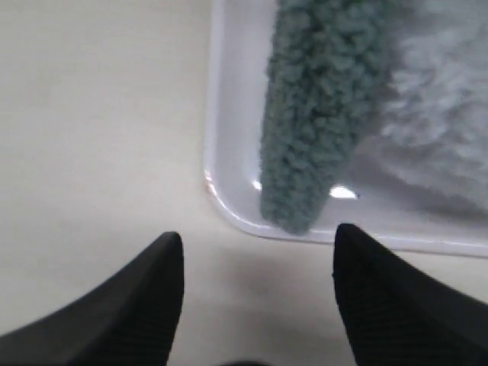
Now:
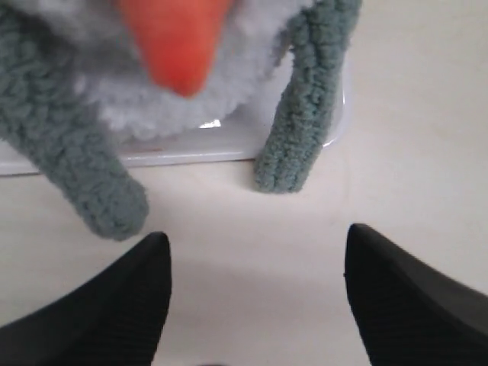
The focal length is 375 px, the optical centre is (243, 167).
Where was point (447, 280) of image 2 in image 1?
on the gripper
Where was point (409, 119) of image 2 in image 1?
out of view
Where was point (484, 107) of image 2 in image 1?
out of view
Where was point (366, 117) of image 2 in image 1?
out of view
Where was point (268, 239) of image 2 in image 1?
out of view
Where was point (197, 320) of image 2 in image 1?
out of view
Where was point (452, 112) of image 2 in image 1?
out of view
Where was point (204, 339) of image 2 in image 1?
out of view
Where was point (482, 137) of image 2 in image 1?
out of view
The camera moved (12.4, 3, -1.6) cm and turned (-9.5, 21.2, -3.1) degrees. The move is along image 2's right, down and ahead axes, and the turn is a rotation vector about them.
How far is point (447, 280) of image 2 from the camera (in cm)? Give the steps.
Match in image 1: it moves with the camera, so can't triangulate
Depth ~ 8.2 cm
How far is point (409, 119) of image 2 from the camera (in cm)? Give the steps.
Match in image 1: out of view, so can't triangulate
Depth ~ 28.6 cm
